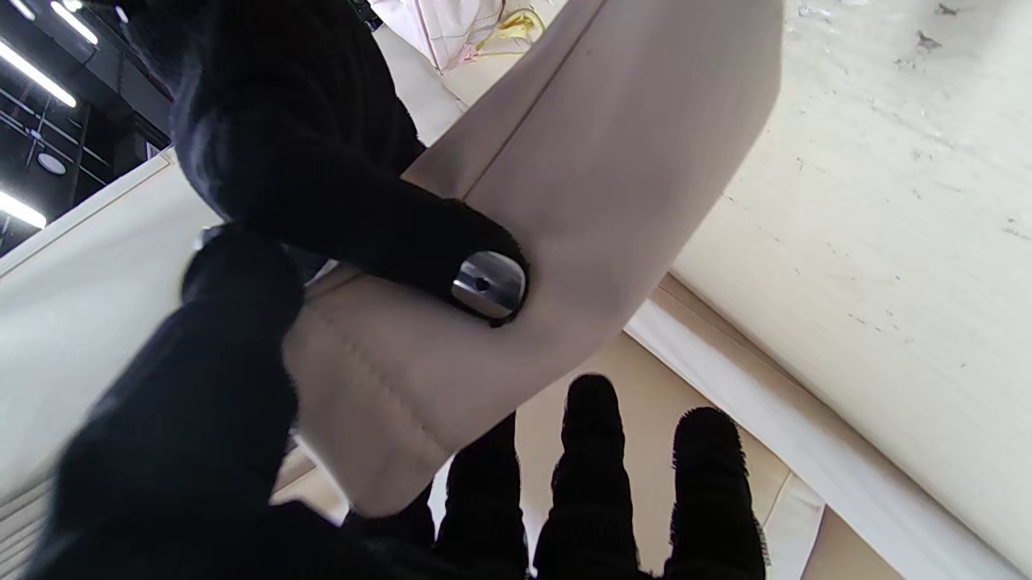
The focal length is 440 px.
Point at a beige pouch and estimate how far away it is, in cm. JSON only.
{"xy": [592, 154], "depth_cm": 11.4}
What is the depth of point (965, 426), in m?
0.28
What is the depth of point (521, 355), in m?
0.12
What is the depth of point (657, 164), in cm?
11.5
